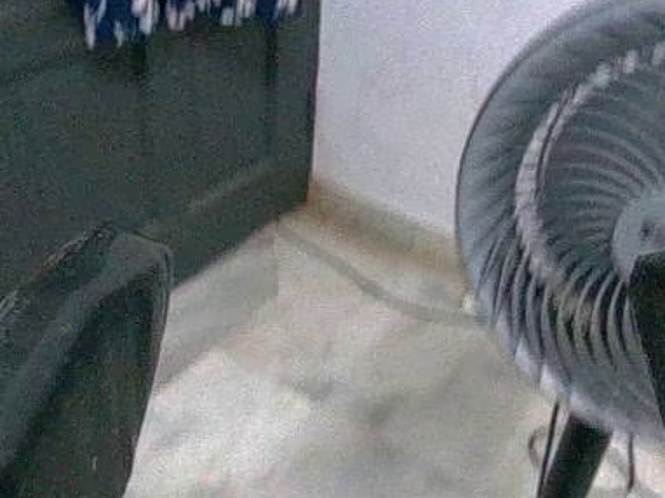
1. Is the spot at pixel 185,0 further back in the scene than the spot at pixel 636,143?
yep
2. Which sits closer to the camera, the spot at pixel 119,6 or the spot at pixel 578,63, in this frame?
Of the spot at pixel 119,6 and the spot at pixel 578,63, the camera is closer to the spot at pixel 578,63.
3. Estimate the distance from the camera to the spot at pixel 338,394.
The depth of the spot at pixel 338,394 is 1127mm.
4. Which is closer to where the photo was taken from, the spot at pixel 322,403 or the spot at pixel 60,260?
In the comparison between the spot at pixel 322,403 and the spot at pixel 60,260, the closer to the camera is the spot at pixel 60,260.
